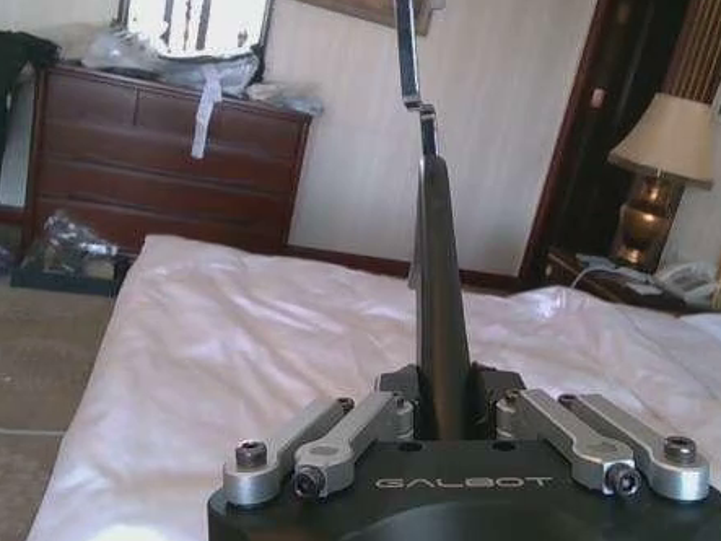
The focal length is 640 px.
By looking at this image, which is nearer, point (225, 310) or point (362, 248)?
point (225, 310)

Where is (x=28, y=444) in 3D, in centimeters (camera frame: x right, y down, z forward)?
(-87.7, 45.8, 178.9)

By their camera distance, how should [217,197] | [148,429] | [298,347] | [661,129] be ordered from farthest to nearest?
[217,197], [661,129], [298,347], [148,429]

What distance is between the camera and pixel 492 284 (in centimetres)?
409.2

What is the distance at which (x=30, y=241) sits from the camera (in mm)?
2936

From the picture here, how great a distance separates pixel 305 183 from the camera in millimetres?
3656

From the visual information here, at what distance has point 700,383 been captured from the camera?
54.35 inches

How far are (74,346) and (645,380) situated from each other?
73.86 inches

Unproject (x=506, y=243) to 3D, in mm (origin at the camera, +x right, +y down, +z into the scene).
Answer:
(943, -175, 4065)

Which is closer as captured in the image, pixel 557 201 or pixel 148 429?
pixel 148 429

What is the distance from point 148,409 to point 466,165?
123.69 inches

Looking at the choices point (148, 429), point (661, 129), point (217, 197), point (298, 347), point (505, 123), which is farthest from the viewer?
point (505, 123)

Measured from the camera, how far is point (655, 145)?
8.176 ft

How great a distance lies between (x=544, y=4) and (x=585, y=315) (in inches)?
99.40

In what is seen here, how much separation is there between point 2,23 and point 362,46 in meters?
1.739

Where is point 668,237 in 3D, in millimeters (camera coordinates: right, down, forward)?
(1414, -153, 2840)

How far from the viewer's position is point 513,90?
3.723 meters

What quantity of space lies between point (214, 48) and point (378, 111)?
0.947 metres

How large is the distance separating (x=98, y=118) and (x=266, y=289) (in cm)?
178.4

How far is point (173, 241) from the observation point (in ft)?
5.336

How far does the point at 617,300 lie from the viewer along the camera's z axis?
7.580 ft

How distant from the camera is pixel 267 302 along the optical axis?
56.99 inches

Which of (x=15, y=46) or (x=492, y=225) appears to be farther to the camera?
(x=492, y=225)
